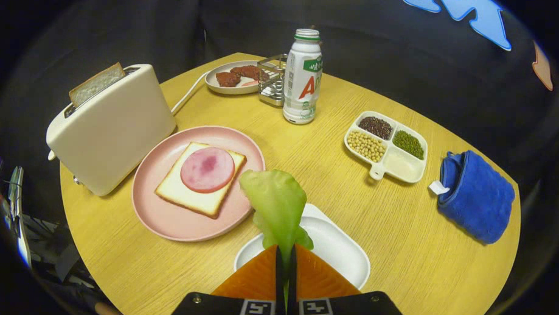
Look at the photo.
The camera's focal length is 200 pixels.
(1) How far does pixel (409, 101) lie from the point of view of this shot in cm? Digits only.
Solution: 48.2
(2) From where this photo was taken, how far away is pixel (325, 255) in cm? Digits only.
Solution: 20.4
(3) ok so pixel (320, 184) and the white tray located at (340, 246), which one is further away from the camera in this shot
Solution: pixel (320, 184)
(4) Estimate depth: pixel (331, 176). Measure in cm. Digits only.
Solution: 29.2
